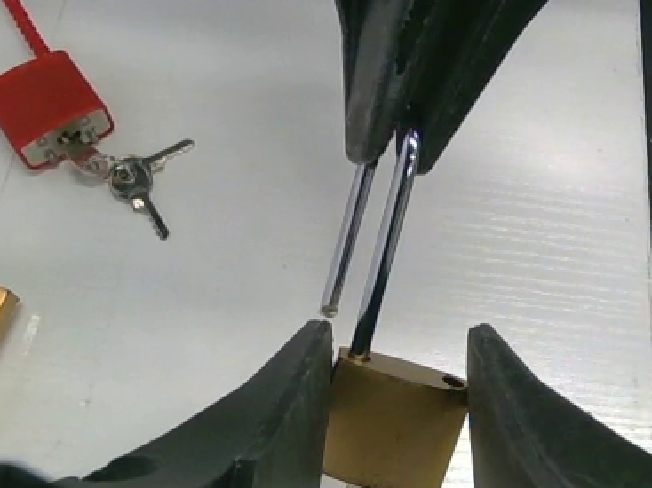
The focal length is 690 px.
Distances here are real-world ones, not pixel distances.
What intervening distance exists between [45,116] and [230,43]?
7.5cm

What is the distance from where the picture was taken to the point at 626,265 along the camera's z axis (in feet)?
0.806

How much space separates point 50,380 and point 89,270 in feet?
0.126

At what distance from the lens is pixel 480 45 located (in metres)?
0.121

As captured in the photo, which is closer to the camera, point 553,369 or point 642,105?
point 553,369

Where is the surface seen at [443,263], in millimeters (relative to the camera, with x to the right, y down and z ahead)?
(43, 7, 247)

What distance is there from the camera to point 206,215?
10.05 inches

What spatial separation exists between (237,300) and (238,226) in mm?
28

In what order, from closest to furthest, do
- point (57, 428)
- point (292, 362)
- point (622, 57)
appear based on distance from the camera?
point (292, 362)
point (57, 428)
point (622, 57)

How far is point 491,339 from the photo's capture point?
12.7 cm

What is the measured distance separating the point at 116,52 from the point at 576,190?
187 mm

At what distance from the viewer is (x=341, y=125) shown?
0.268m

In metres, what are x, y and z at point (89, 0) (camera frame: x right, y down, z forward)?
(-0.094, -0.097, 0.290)

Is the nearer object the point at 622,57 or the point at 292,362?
the point at 292,362

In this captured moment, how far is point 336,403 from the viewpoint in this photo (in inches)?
5.54

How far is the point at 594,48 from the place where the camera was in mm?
280

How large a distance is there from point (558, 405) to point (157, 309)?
0.174 meters

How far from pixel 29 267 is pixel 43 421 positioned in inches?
2.10

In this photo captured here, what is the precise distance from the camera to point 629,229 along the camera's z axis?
0.250 m

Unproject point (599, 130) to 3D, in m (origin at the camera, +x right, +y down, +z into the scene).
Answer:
(0.110, -0.046, 0.266)

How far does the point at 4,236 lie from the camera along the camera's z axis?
25.4cm

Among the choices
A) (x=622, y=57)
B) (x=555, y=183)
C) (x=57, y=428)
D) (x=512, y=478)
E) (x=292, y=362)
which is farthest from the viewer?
(x=622, y=57)
